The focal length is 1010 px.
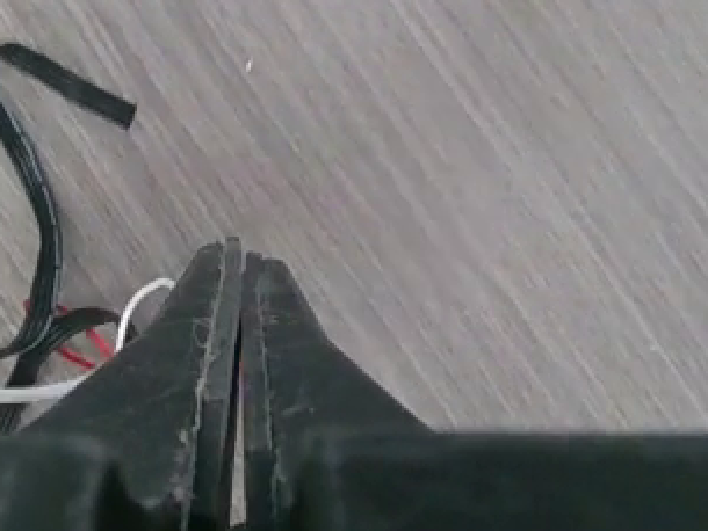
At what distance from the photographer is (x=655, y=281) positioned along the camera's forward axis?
13.70 inches

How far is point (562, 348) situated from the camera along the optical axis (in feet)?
1.108

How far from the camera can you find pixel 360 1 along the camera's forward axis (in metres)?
0.324

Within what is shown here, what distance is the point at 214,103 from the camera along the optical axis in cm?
31.0

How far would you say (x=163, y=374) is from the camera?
0.096 metres

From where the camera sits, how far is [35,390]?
0.285m

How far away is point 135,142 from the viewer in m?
0.303

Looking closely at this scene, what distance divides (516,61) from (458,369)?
0.104 meters

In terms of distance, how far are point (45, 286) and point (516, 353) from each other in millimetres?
150

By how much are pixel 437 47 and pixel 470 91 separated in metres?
0.018

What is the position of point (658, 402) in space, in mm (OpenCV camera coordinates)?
(98, 44, 346)

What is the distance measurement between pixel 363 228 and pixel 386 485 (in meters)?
0.287

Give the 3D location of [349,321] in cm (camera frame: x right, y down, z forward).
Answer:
(-0.3, 1.7, 31.9)

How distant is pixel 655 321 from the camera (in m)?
0.347

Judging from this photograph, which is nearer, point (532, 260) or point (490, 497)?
point (490, 497)

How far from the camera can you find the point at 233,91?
1.022ft

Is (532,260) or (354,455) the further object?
(532,260)

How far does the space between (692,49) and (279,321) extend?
28.5cm

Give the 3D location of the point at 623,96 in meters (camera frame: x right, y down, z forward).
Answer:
(0.091, -0.058, 0.348)

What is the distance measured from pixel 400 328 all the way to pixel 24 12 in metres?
0.153
